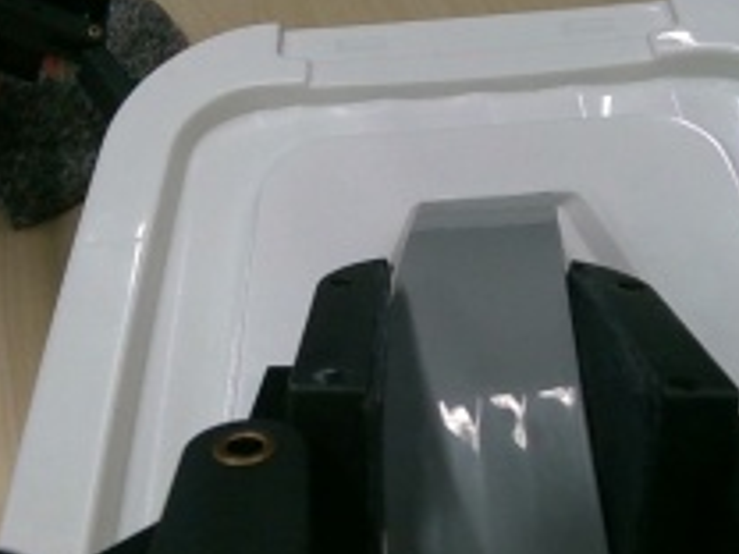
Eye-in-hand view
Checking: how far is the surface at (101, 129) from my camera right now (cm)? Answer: 41.6
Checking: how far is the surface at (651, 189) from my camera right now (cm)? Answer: 15.9
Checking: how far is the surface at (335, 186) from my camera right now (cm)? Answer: 15.8
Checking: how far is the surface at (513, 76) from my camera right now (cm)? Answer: 17.2
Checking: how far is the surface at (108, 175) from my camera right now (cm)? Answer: 16.3
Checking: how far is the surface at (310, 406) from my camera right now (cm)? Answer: 7.2
